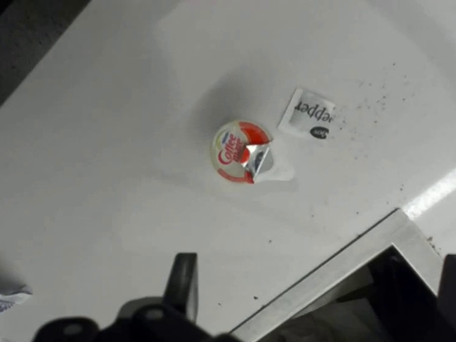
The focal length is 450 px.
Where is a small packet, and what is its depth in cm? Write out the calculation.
Pixel: (308, 117)
Edges: (287, 107), (332, 125)
Apparent size = √((332 − 287)² + (125 − 107)²) = 48 px
Actual size ≈ 2.8 cm
Depth = focal length × actual size / apparent size = 450 × 2.8 / 48 = 26.2 cm
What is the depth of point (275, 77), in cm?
25.4
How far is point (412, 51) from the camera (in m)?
0.245
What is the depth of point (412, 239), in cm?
28.3
